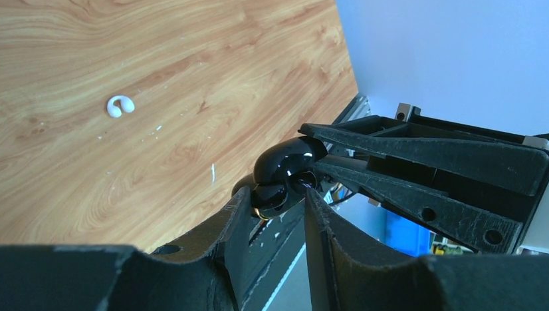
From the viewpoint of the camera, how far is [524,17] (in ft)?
1.897

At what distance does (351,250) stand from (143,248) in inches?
13.69

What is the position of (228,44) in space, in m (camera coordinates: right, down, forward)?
(-0.072, -0.176, 0.460)

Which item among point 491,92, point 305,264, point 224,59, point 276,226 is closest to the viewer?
point 224,59

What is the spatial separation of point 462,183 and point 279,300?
48.4cm

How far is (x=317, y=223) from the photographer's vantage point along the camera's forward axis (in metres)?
0.097

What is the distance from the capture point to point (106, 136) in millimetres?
323

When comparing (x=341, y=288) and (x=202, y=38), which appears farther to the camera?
(x=202, y=38)

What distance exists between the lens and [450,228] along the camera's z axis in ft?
0.513

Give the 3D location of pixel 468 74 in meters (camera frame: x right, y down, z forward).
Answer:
(0.473, -0.198, 0.688)

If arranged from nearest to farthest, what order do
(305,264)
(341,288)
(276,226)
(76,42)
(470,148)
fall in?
(341,288), (470,148), (76,42), (276,226), (305,264)

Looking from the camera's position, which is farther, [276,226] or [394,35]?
[394,35]

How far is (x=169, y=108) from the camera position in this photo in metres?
0.383

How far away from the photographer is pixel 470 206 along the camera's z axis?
0.497 ft

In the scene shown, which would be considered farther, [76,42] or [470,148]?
[76,42]

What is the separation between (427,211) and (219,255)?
0.137 meters

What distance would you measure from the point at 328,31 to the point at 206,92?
0.414 meters

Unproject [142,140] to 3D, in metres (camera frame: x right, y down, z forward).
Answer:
(-0.162, -0.018, 0.355)

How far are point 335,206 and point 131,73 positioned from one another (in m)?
0.545

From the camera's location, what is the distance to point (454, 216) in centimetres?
15.5

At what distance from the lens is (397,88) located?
0.808m

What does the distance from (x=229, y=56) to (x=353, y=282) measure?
0.453 m

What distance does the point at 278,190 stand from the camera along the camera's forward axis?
153 mm
